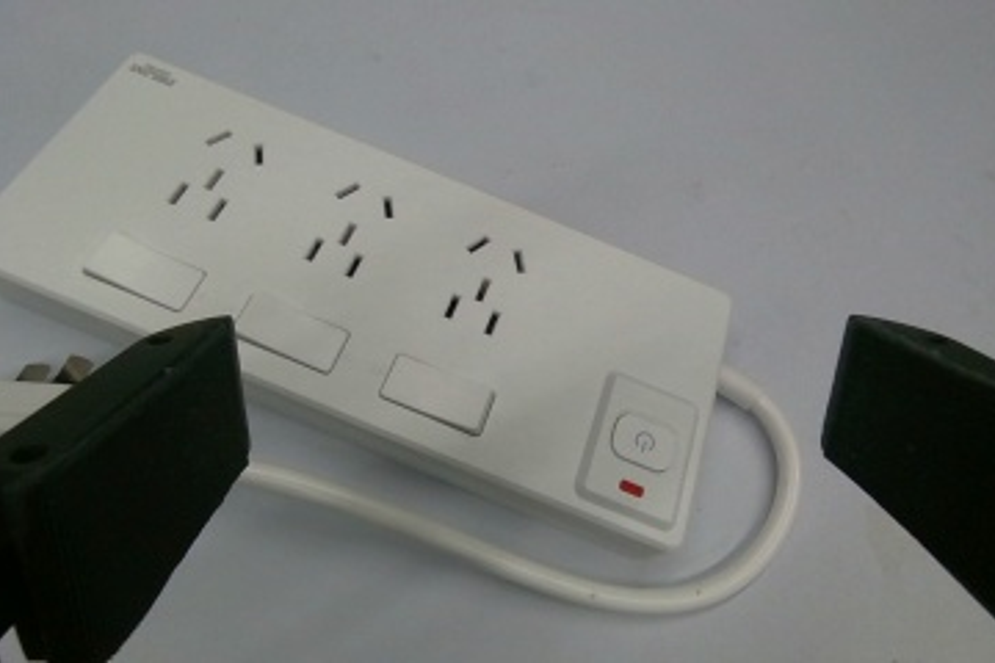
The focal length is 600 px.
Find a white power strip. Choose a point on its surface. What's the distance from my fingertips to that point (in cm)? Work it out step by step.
Where the fingertips would meet: at (548, 342), depth ≈ 11.2 cm
White power strip: at (501, 352), depth ≈ 17.3 cm
Ahead = object depth - fingertip depth = 17.3 - 11.2 = 6.1 cm
Right of the fingertips ≈ -0.8 cm
Down from the fingertips ≈ 0.4 cm
Distance = sqrt(ahead^2 + right^2 + down^2) = sqrt(6.1^2 + (-0.8)^2 + 0.4^2) = 6.2 cm
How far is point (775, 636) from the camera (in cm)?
17.7
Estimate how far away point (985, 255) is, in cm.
25.3
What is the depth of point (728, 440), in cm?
20.0
